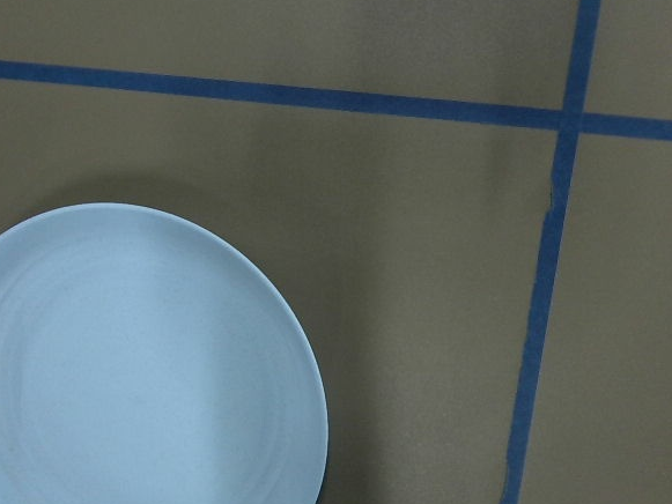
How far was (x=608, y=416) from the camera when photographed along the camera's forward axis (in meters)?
0.282

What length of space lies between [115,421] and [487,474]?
0.683 ft

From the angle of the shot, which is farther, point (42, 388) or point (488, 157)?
point (42, 388)

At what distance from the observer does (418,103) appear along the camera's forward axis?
0.894 feet

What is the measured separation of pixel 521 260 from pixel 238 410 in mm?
170

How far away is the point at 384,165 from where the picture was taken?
27.9 centimetres

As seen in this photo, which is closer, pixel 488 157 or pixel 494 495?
pixel 488 157

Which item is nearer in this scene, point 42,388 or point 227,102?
point 227,102

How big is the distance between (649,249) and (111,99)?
0.292 metres

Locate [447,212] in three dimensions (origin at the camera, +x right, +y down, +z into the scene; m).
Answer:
(0.057, -0.021, 0.278)

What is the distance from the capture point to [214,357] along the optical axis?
29.2 cm

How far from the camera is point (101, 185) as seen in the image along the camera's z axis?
0.977 ft

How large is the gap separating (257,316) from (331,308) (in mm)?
41

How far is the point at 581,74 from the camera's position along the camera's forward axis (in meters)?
0.263

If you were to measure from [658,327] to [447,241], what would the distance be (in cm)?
11.4

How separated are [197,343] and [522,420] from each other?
0.179 metres

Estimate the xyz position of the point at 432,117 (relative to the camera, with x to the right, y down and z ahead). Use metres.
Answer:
(0.049, -0.069, 0.273)

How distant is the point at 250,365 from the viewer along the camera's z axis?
289 mm

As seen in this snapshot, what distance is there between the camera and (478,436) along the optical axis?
29.1cm

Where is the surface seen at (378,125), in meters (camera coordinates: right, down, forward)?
(0.022, -0.066, 0.276)

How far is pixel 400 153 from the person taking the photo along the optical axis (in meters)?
0.277
